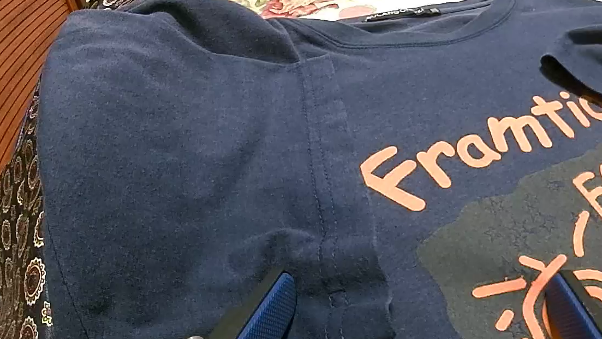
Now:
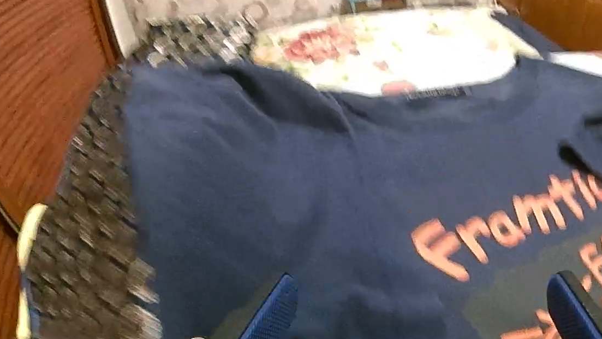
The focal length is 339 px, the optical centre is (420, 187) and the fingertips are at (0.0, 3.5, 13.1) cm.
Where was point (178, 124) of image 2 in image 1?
[99, 60]
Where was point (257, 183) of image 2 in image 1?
[182, 115]
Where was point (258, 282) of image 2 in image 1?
[169, 226]
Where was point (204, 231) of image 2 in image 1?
[113, 169]
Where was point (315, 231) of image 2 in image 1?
[244, 166]
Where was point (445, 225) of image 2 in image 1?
[402, 151]
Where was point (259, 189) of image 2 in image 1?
[182, 121]
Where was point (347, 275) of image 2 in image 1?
[277, 216]
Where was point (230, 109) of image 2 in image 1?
[160, 42]
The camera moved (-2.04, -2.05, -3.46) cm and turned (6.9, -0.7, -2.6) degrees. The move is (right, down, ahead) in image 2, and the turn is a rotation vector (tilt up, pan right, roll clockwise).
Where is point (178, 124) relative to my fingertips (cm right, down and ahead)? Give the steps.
In image 1: (99, 60)
Lens distortion: too large to triangulate
Depth by eye ≈ 13.9 cm
Right of the camera ≈ -12.5 cm
Down from the camera ≈ -3.3 cm
Offset = (right, down, depth) - fingertips = (-12.5, -3.3, 13.9) - (0.0, 3.5, 13.1) = (-12.5, -6.8, 0.8) cm
Would the fingertips close on that exact spot? no
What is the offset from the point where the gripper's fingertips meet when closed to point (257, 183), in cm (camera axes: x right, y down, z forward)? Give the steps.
In image 1: (182, 115)
Lens distortion: too large to triangulate
Depth by eye ≈ 16.1 cm
Right of the camera ≈ -8.5 cm
Down from the camera ≈ -0.2 cm
Offset = (right, down, depth) - fingertips = (-8.5, -0.2, 16.1) - (0.0, 3.5, 13.1) = (-8.5, -3.7, 3.0) cm
Would the fingertips close on that exact spot? no
